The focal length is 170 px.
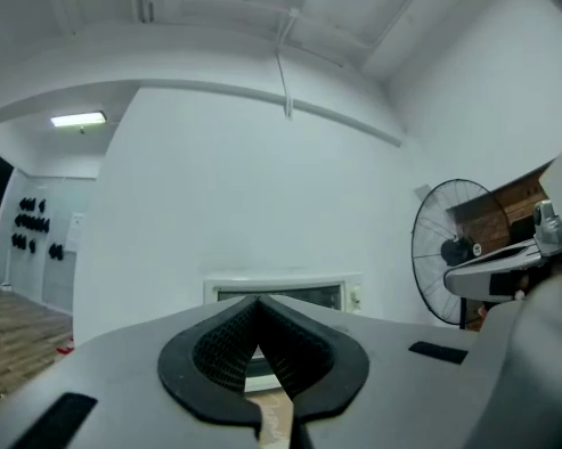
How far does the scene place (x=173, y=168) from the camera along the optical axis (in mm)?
675

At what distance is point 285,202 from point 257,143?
1.214 feet

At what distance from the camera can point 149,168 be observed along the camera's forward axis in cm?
63.0

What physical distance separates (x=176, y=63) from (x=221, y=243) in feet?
4.259

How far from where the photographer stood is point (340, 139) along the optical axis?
3.767 feet

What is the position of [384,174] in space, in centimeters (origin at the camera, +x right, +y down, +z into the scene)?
(81.9, -37.1, 124.6)

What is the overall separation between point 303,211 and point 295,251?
8.21 inches

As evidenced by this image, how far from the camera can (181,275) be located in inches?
23.57

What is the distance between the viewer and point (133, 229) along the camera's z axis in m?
0.555

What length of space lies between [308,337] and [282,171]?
0.883 m

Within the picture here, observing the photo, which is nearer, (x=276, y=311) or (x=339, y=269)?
(x=276, y=311)

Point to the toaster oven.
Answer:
(323, 294)

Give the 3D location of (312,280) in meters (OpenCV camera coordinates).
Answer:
(0.078, 0.135, 0.408)

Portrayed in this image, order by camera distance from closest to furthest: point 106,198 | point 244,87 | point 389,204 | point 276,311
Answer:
point 276,311, point 106,198, point 244,87, point 389,204

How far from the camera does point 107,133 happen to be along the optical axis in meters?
1.575

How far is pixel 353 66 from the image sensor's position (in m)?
1.548

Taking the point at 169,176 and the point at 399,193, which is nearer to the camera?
the point at 169,176

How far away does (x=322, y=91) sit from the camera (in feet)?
3.868
